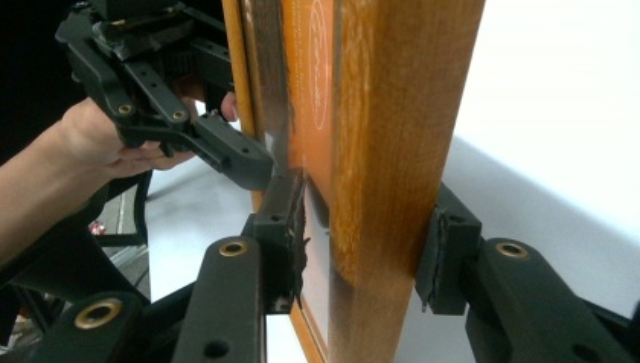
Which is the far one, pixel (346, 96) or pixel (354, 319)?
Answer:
pixel (354, 319)
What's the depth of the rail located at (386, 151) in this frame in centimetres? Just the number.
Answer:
6.1
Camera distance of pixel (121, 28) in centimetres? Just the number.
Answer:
17.2
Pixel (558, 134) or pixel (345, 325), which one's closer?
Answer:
pixel (345, 325)
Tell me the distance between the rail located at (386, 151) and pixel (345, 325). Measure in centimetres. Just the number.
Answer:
5.1
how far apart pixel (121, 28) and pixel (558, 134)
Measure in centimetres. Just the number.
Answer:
24.9
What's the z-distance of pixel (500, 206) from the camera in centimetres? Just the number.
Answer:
17.7
